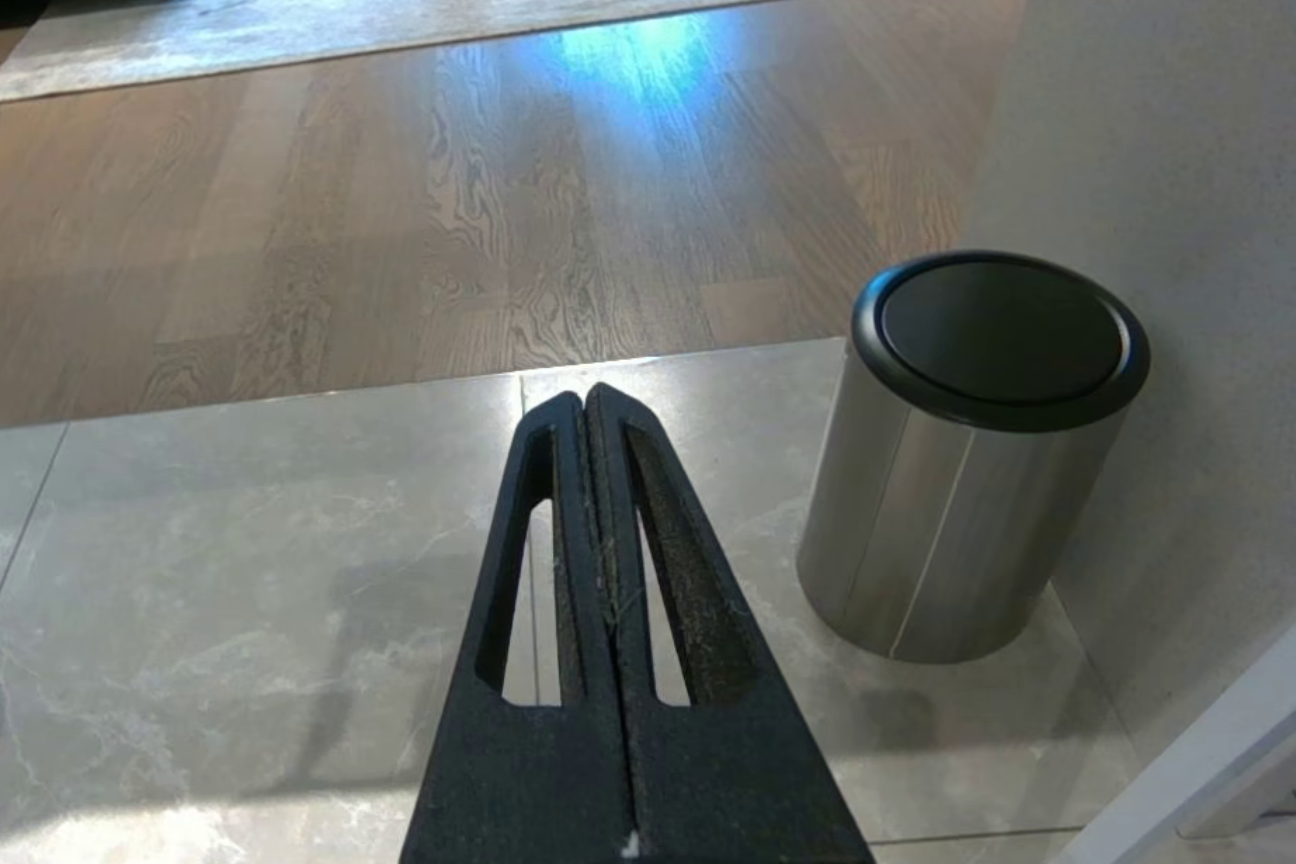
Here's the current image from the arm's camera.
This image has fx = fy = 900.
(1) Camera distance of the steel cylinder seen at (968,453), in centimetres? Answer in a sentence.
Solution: I'd say 63.9 cm.
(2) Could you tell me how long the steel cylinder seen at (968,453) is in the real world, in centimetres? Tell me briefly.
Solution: around 35.9 cm
